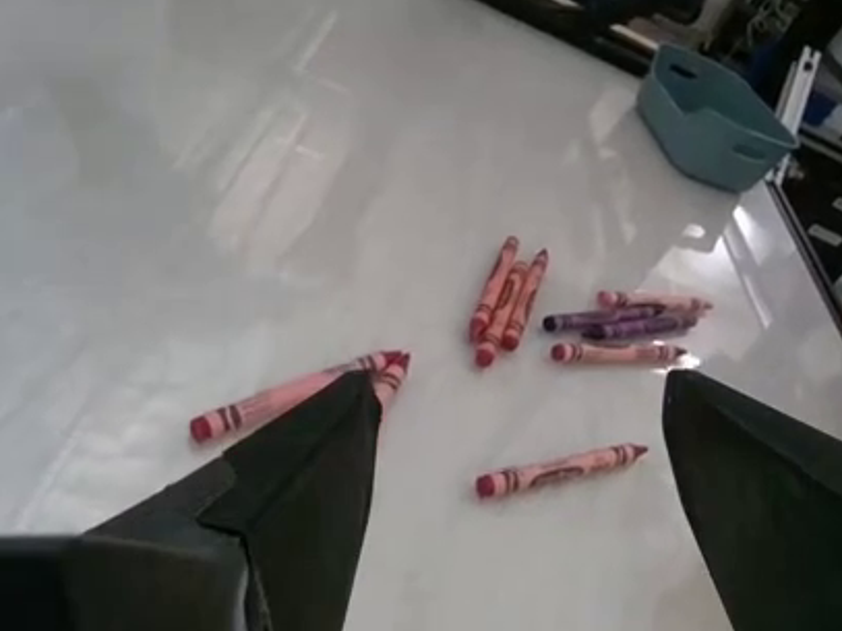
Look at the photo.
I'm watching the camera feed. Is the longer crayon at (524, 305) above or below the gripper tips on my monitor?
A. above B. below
A
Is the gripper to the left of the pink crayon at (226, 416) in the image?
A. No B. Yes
A
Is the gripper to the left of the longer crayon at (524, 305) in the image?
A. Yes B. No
A
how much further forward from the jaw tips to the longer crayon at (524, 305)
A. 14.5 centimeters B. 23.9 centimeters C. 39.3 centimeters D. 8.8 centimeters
B
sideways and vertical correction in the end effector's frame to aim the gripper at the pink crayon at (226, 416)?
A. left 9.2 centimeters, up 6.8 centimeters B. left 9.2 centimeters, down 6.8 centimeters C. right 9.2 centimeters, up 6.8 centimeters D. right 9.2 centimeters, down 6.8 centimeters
B
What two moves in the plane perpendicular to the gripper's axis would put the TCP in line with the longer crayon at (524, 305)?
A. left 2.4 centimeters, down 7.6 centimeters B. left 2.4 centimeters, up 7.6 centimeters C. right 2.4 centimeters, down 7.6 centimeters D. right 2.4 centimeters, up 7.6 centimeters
C
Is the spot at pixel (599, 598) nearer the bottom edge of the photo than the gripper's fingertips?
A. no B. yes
B
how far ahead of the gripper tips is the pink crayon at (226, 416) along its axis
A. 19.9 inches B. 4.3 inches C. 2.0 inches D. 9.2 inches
B
